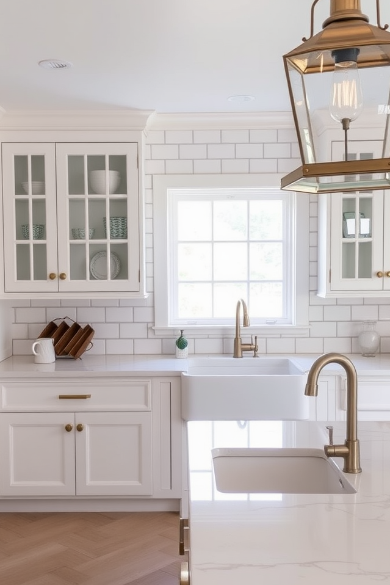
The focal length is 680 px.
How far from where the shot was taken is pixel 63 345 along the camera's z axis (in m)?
4.38

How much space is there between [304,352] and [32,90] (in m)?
2.40

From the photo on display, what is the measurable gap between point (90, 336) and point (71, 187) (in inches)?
38.1

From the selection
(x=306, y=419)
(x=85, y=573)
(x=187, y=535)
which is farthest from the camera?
(x=306, y=419)

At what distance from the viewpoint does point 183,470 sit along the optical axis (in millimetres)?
3950

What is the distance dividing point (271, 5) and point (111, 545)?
107 inches

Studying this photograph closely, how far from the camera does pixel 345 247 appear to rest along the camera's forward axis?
14.0 ft

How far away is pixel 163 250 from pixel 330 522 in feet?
10.4

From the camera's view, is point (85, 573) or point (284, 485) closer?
point (284, 485)

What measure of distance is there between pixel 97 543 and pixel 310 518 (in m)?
2.34

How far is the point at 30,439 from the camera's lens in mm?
4002

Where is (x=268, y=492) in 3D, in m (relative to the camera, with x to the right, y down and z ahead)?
(0.22, 0.61, 2.09)

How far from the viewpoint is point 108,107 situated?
411 cm

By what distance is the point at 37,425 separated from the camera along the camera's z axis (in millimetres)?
3997

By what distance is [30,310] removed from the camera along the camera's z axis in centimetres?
456

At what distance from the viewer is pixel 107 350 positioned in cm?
459

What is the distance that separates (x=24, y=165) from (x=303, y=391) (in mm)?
2184

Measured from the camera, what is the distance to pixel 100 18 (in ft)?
8.86

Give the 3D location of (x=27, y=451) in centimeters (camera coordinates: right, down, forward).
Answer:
(-100, 94, 400)

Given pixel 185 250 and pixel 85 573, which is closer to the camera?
pixel 85 573

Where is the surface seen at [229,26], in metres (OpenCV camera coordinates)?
(0.14, -1.09, 2.81)

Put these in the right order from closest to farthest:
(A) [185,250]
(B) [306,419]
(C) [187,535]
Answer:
(C) [187,535] → (B) [306,419] → (A) [185,250]

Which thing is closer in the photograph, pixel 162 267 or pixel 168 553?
pixel 168 553
